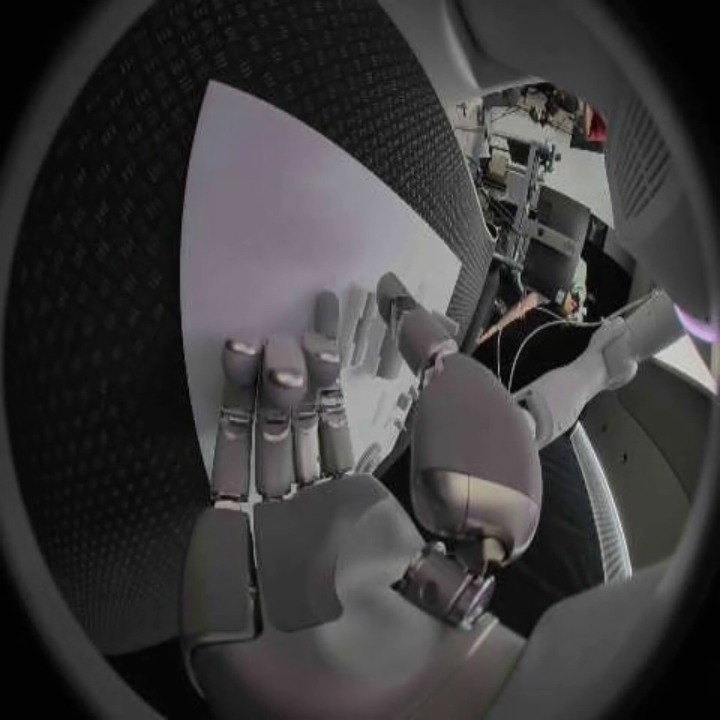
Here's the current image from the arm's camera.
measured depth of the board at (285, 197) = 0.089 m
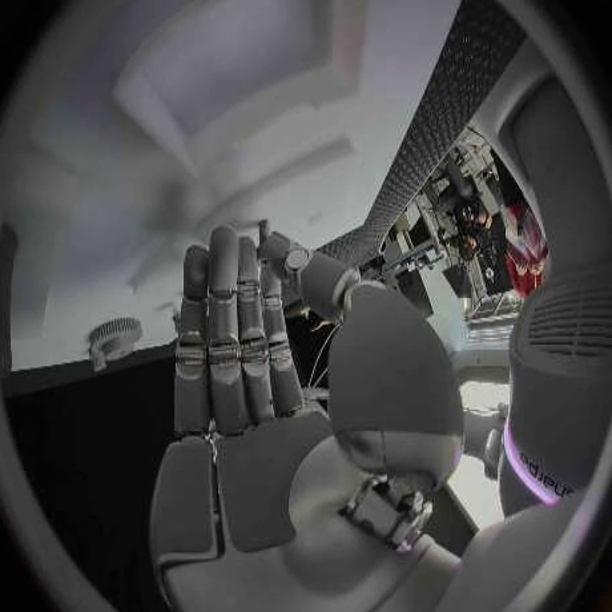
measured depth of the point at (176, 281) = 0.132 m
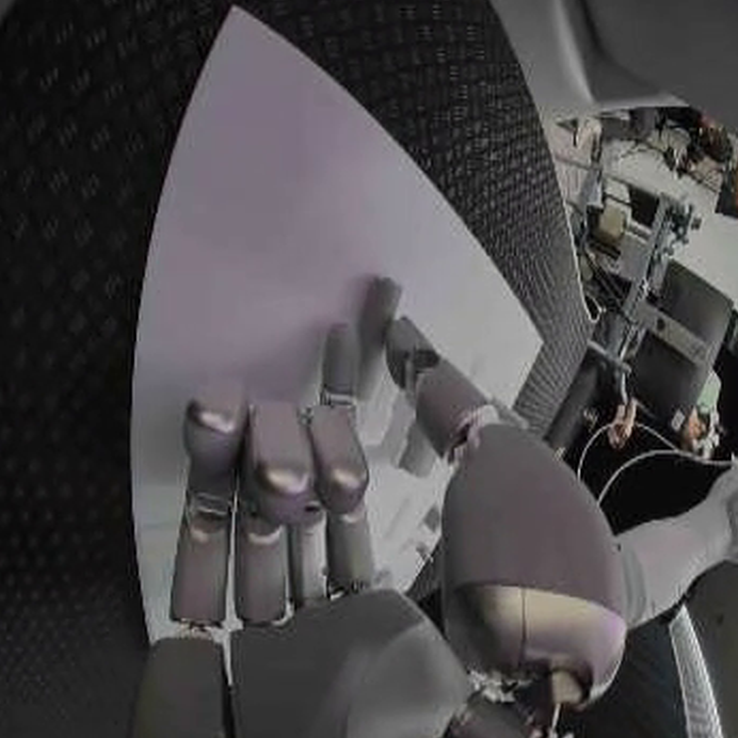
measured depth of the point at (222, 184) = 0.087 m
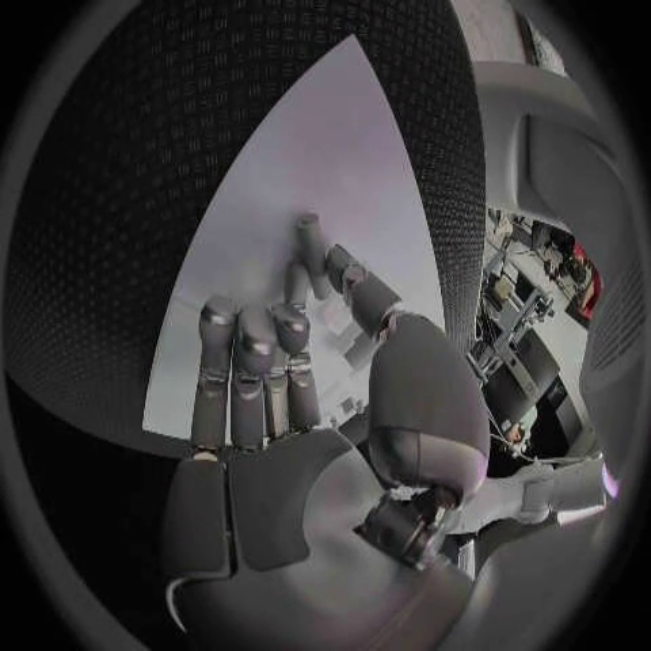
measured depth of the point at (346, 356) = 0.184 m
